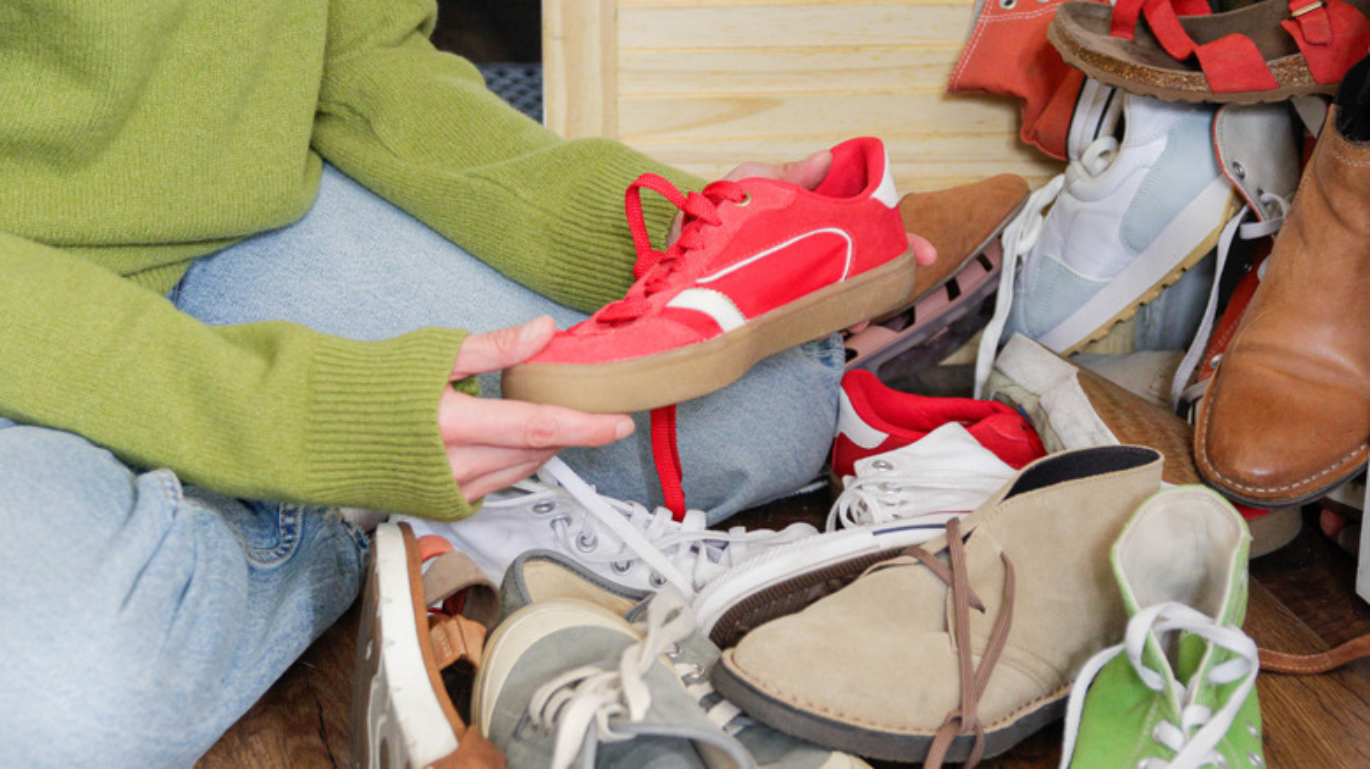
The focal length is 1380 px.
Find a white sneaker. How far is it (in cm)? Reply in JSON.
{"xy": [601, 534], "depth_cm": 85.8}
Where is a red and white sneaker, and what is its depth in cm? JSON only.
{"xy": [731, 287], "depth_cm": 78.7}
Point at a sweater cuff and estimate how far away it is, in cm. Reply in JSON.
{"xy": [383, 425], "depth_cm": 68.3}
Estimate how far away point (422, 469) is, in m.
0.688
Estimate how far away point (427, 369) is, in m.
0.684
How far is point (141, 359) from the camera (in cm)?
69.4
